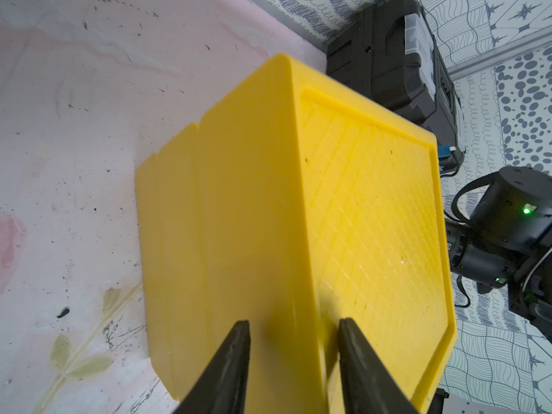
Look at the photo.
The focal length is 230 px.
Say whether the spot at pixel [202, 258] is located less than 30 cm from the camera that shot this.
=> yep
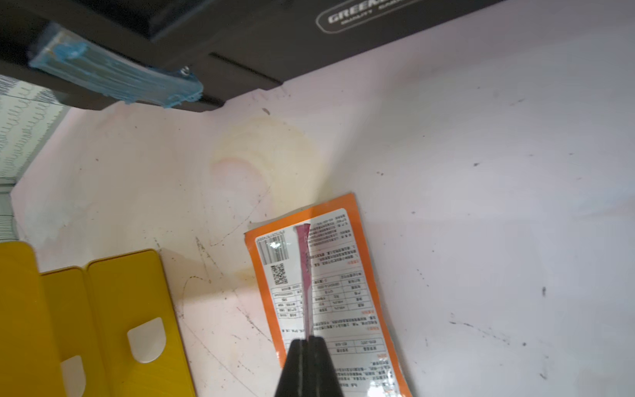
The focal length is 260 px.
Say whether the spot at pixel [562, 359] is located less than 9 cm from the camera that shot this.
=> nope
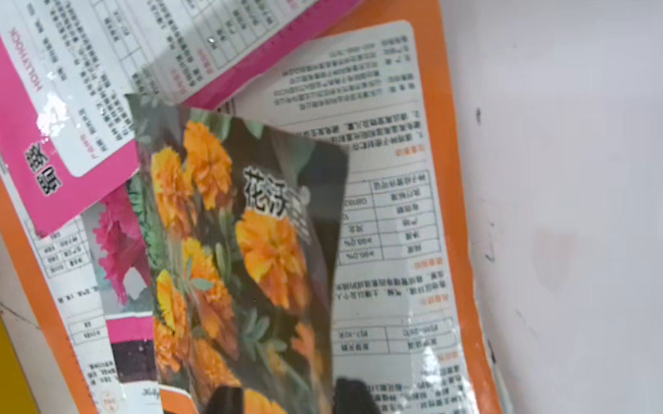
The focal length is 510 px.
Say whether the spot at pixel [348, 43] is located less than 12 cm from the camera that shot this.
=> nope
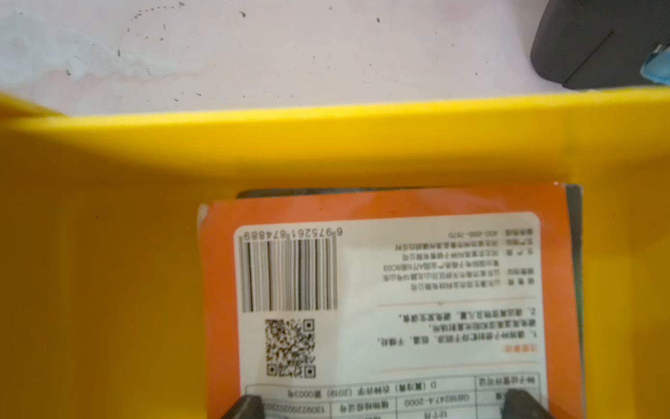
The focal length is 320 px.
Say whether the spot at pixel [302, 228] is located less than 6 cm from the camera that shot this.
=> nope
